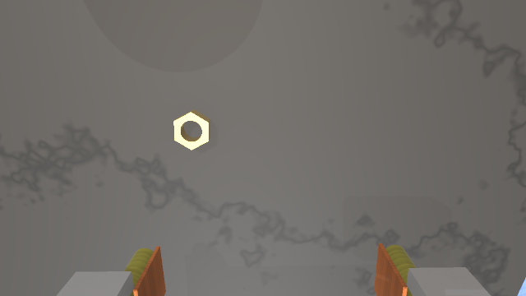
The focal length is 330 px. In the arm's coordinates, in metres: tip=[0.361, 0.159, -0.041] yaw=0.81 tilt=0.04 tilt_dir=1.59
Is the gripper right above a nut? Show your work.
Nut: pixel (186, 138)
Where the gripper would land: (266, 220)
Gap right in the image ≈ -0.037 m
Gap up in the image ≈ 0.049 m
Image right, in the arm's axes = (cos(yaw), sin(yaw)) = (cos(0.81), sin(0.81)) = (0.689, 0.724)
Image up, in the arm's axes = (-sin(yaw), cos(yaw)) = (-0.724, 0.689)
Move = gap right × image right + gap up × image up = -0.037 × (0.689, 0.724) + 0.049 × (-0.724, 0.689) = (-0.061, 0.007) m
Goal = tip + move = (0.361, 0.159) + (-0.061, 0.007) = (0.300, 0.166) m
Distance to move = √((-0.061)² + 0.007²) = 0.061 m
Lined up (within 0.02 m)? 0.061 ≥ 0.02, so no
